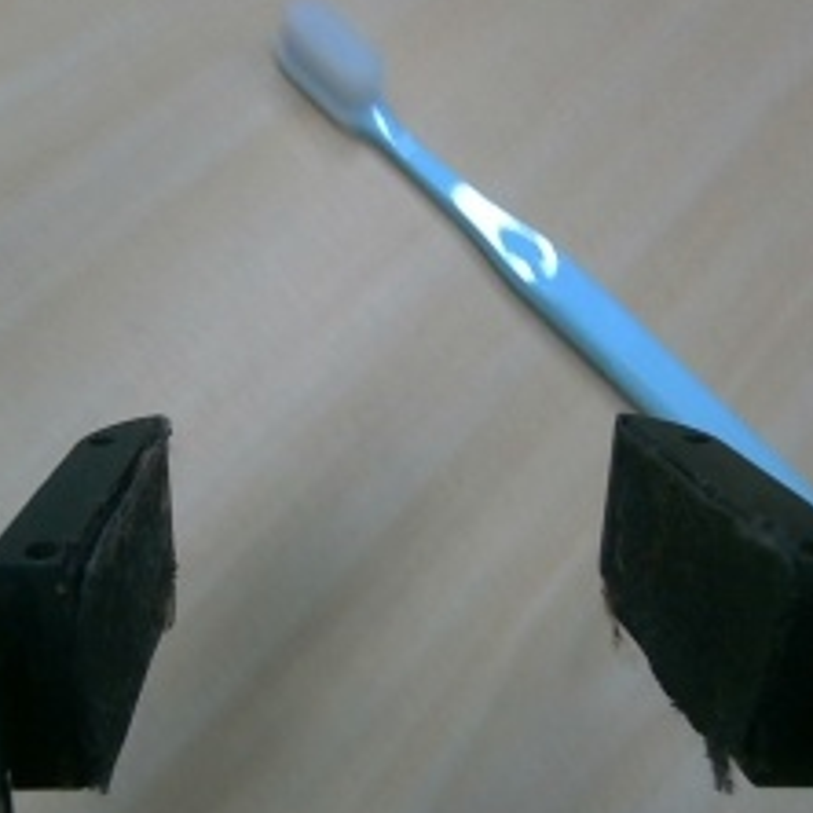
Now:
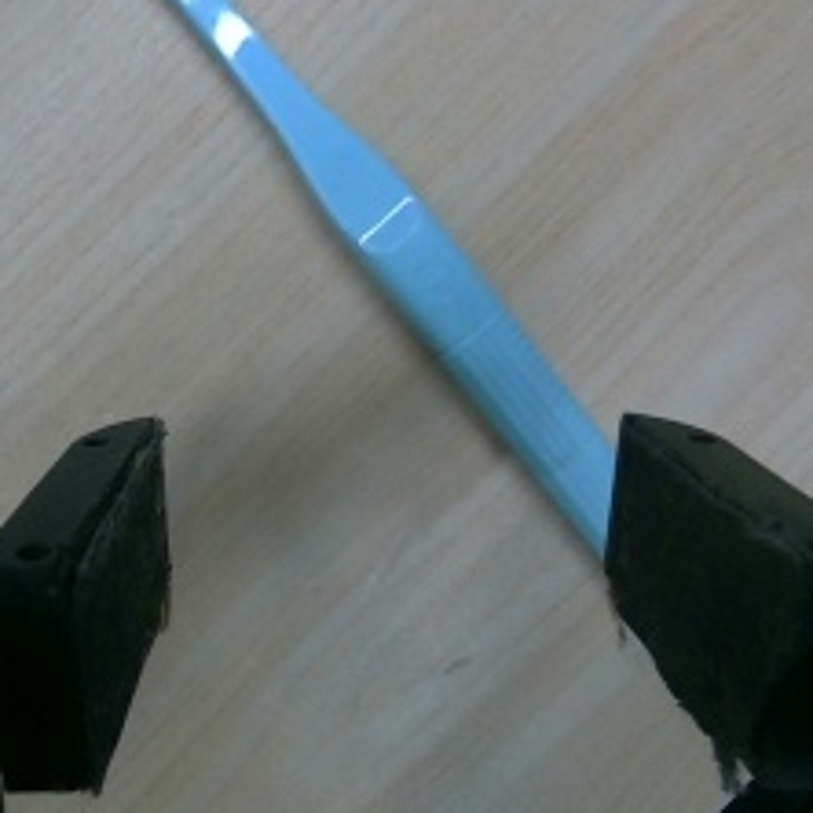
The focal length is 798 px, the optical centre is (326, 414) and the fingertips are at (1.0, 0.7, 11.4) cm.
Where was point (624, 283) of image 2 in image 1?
[731, 323]
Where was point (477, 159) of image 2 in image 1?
[605, 241]
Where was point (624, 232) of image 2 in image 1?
[721, 289]
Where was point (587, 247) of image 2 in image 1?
[696, 305]
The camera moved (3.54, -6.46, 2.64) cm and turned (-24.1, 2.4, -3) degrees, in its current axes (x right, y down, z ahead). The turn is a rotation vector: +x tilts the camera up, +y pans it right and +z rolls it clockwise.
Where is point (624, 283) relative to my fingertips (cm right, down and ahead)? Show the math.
In image 1: (731, 323)
Lens distortion: small
Without the rotation = (731, 323) rotated by (24.1, -2.4, 3) degrees = (759, -26)
Parallax in y = -26 - 283 = -309 px
Pixels from centre = -26 - 414 = -440 px
Depth = (focal length * move down - pixels from centre * move ahead) / parallax = (798 * (-6.46) - (-440) * 2.64) / (-309) = (-5155.08 - (-1161.6)) / (-309) = -3993.48 / (-309) = 12.9 cm
Right of the camera = (x - centre x) * depth / focal length = (624 - 326) * 12.9 / 798 = 4.8 cm
Down from the camera = (y - centre y) * depth / focal length = (283 - 414) * 12.9 / 798 = -2.1 cm
From the fingertips = (right, down, depth) - fingertips = (4.8, -2.1, 12.9) - (1.0, 0.7, 11.4) = (3.8, -2.8, 1.5) cm
Would closing now pinch that exact spot? no
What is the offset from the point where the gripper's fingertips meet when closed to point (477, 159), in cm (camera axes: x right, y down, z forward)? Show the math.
In image 1: (605, 241)
Lens distortion: small
Without the rotation = (605, 241) rotated by (24.1, -2.4, 3) degrees = (641, -147)
Parallax in y = -147 - 159 = -306 px
Pixels from centre = -147 - 414 = -561 px
Depth = (focal length * move down - pixels from centre * move ahead) / parallax = (798 * (-6.46) - (-561) * 2.64) / (-306) = (-5155.08 - (-1481.04)) / (-306) = -3674.04 / (-306) = 12.0 cm
Right of the camera = (x - centre x) * depth / focal length = (477 - 326) * 12.0 / 798 = 2.3 cm
Down from the camera = (y - centre y) * depth / focal length = (159 - 414) * 12.0 / 798 = -3.8 cm
From the fingertips = (right, down, depth) - fingertips = (2.3, -3.8, 12.0) - (1.0, 0.7, 11.4) = (1.3, -4.5, 0.6) cm
Would closing now pinch that exact spot? no
